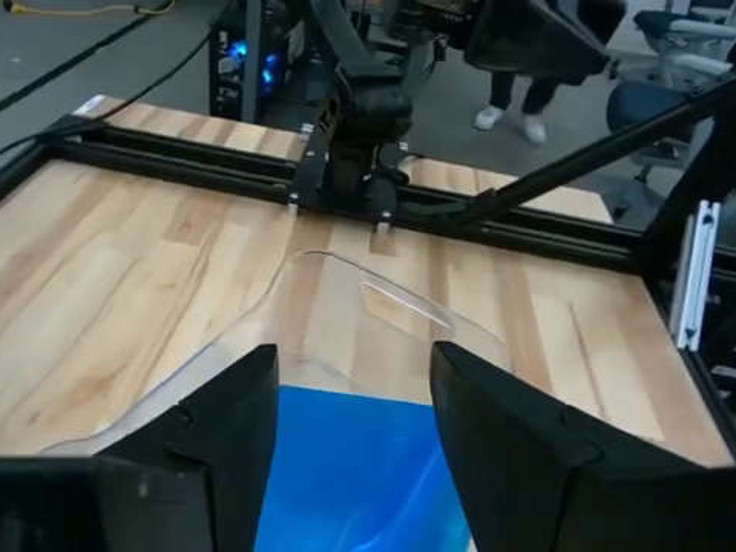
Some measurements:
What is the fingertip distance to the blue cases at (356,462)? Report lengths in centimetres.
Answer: Around 17.9 cm to the blue cases at (356,462).
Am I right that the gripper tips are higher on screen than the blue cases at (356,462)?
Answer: Yes.
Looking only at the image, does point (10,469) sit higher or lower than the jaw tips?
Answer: Point (10,469) is lower in the image.
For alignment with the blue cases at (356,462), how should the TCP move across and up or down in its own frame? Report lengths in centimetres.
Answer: You'd move 1.3 cm to the right and 12.9 cm down.
